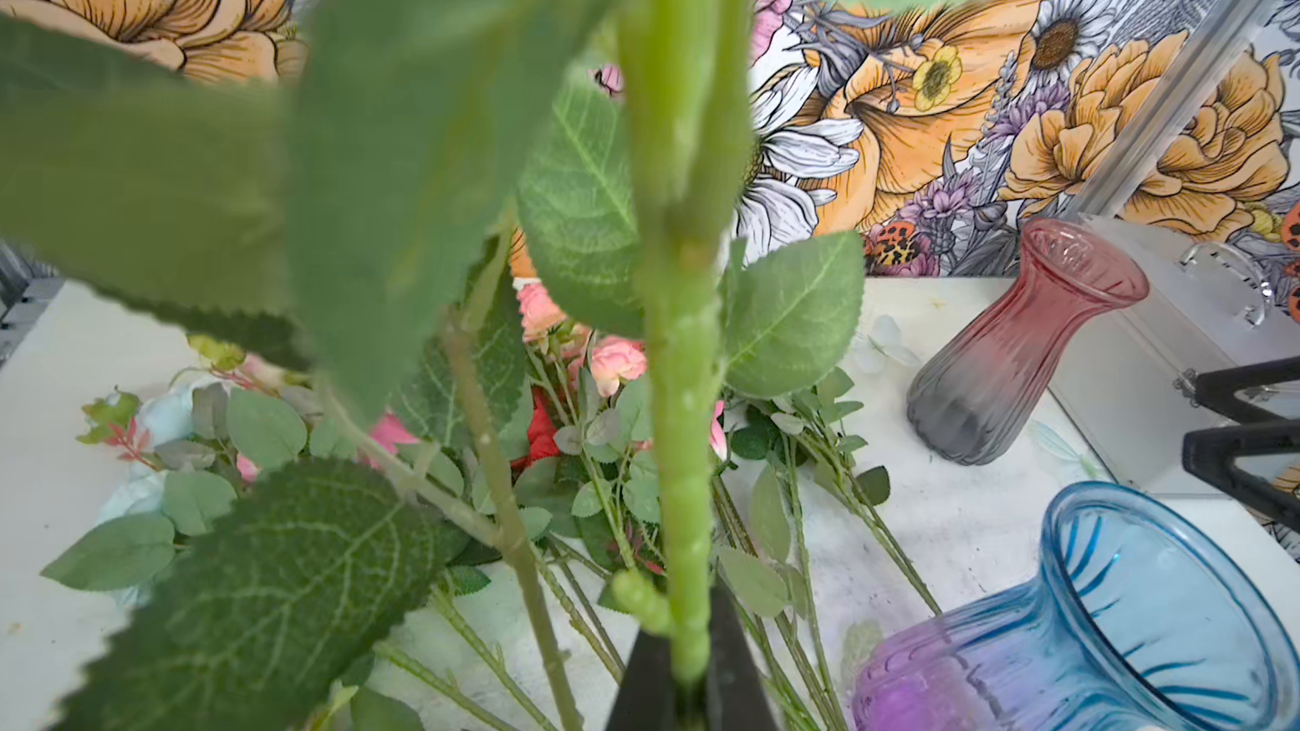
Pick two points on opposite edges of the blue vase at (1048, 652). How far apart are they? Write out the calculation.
Real size ≈ 22.4 cm
Endpoints: (853, 706), (1261, 595)
Size in pixels = √((1261 − 853)² + (706 − 595)²) = 423 px
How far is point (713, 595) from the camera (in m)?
0.087
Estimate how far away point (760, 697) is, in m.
0.071
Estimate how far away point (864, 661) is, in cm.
40.5
